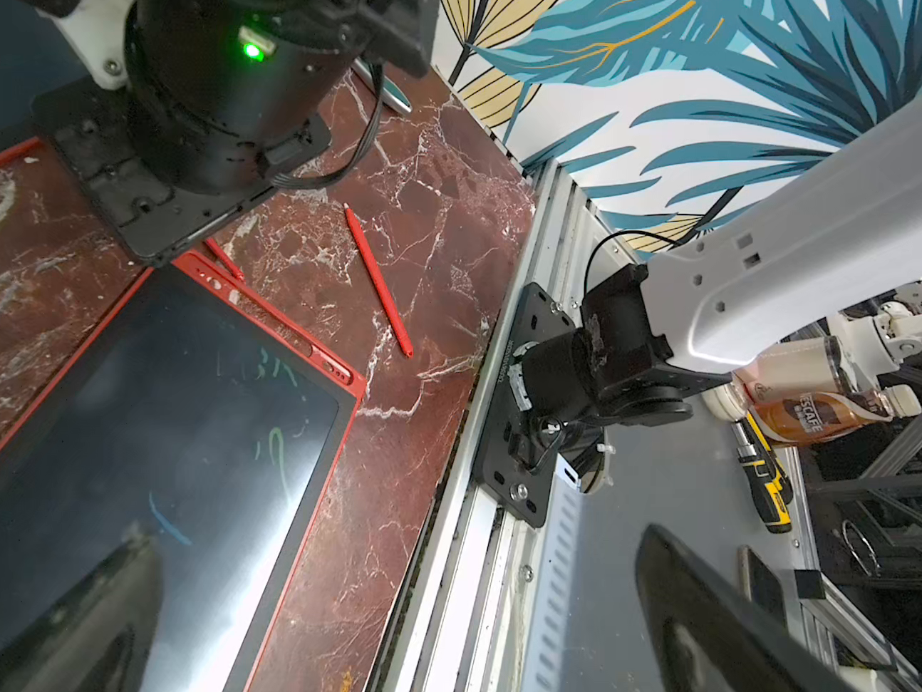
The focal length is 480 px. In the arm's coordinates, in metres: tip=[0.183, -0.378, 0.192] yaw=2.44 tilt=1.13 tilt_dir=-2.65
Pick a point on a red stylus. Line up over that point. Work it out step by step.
Red stylus: pixel (354, 225)
Spot straight below the gripper: (162, 562)
Gap right in the picture ≈ 0.088 m
Gap up in the picture ≈ 0.208 m
Picture right, in the arm's axes = (cos(yaw), sin(yaw)) = (cos(2.44), sin(2.44)) = (-0.764, 0.645)
Picture up, in the arm's axes = (-sin(yaw), cos(yaw)) = (-0.645, -0.764)
Move = gap right × picture right + gap up × picture up = 0.088 × (-0.764, 0.645) + 0.208 × (-0.645, -0.764) = (-0.201, -0.102) m
Target = tip + move = (0.183, -0.378) + (-0.201, -0.102) = (-0.018, -0.480) m
Distance to move = √((-0.201)² + (-0.102)²) = 0.225 m
Lined up before moving (within 0.02 m)? 0.225 ≥ 0.02, so no
